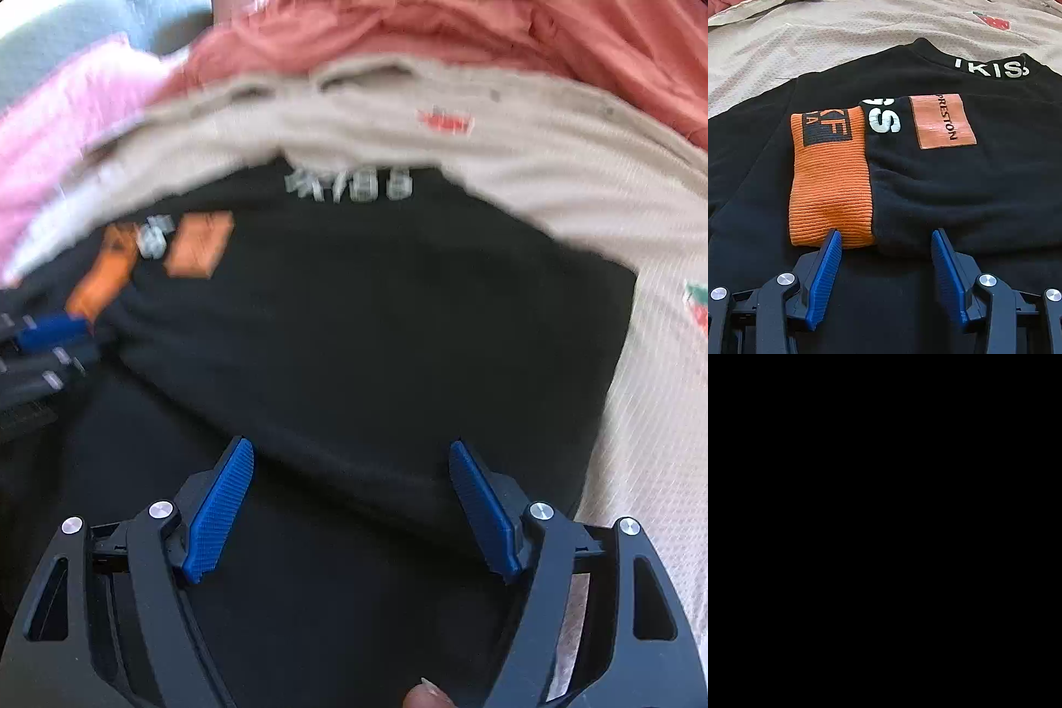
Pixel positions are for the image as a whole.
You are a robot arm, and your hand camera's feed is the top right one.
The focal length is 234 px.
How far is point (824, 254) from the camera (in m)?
0.091
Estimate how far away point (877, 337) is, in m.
0.089
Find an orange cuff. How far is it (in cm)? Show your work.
Pixel: (828, 181)
Edges: (792, 181), (869, 177)
Size in pixels = sqrt((869 - 792)^2 + (181 - 177)^2) = 77 px
Actual size ≈ 4.3 cm
Depth = focal length * actual size / size in pixels = 234 * 4.3 / 77 = 13.1 cm
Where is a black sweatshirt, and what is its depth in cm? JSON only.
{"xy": [1016, 181], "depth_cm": 13.5}
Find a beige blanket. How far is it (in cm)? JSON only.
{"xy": [808, 34], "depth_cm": 23.3}
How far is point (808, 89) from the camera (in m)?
0.180
